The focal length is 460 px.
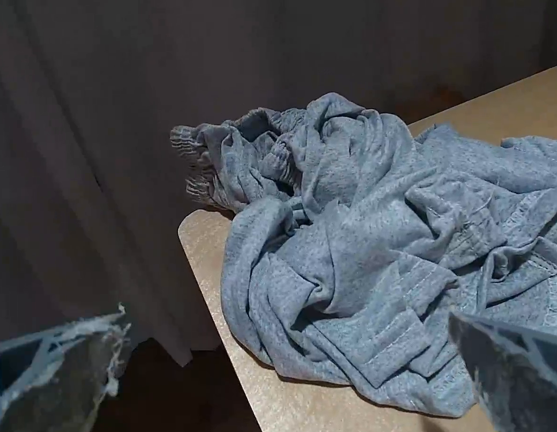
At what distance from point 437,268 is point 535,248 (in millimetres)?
60

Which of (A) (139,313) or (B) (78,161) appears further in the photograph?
(A) (139,313)

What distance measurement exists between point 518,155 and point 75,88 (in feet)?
2.222

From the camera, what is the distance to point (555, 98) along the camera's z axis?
33.8 cm

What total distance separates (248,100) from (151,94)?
0.183 metres

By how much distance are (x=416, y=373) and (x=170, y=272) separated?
33.25 inches

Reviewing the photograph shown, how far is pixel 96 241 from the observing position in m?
0.871

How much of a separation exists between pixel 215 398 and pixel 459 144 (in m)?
0.915

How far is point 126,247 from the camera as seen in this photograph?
2.965 feet

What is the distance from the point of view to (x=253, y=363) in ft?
0.700

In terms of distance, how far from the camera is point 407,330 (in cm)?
18.7

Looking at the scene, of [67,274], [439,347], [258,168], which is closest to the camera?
[439,347]

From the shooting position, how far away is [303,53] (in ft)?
2.877

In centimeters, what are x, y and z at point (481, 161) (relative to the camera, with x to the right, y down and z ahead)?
(11.3, -3.0, 24.7)

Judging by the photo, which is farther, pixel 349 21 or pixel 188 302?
pixel 188 302

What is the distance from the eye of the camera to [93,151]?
0.779 metres

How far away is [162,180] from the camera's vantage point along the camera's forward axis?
2.855ft

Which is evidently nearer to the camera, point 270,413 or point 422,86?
point 270,413

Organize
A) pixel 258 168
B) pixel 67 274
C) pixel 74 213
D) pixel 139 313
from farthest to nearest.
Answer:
pixel 139 313, pixel 67 274, pixel 74 213, pixel 258 168

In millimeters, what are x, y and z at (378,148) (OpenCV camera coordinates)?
(53, -35, 241)

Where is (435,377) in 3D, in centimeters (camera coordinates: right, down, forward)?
(6.5, 6.7, 18.7)

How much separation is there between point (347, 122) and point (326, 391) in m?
0.142

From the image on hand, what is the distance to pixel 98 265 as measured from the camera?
0.929 meters
